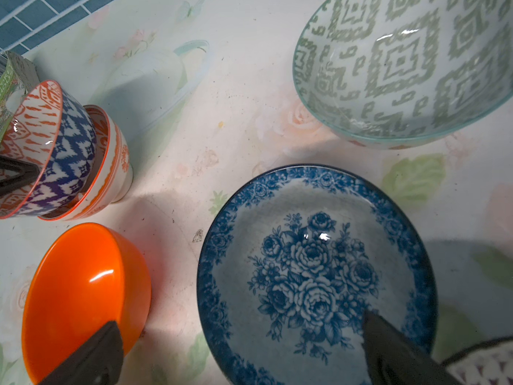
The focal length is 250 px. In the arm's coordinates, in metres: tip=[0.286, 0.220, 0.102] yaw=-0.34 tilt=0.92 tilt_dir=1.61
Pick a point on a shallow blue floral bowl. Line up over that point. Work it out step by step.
Shallow blue floral bowl: at (312, 283)
Where the gripper would land: (291, 312)
Error right in the image ≈ 0.014 m
Error up in the image ≈ 0.017 m
Image right, in the arm's axes = (cos(yaw), sin(yaw)) = (cos(-0.34), sin(-0.34)) = (0.943, -0.333)
Image up, in the arm's axes = (-sin(yaw), cos(yaw)) = (0.333, 0.943)
Move = error right × image right + error up × image up = 0.014 × (0.943, -0.333) + 0.017 × (0.333, 0.943) = (0.019, 0.011) m
Target = tip + move = (0.286, 0.220) + (0.019, 0.011) = (0.305, 0.231) m
Length of the move = √(0.019² + 0.011²) = 0.022 m
Lined up already (within 0.02 m)? 0.022 ≥ 0.02, so no
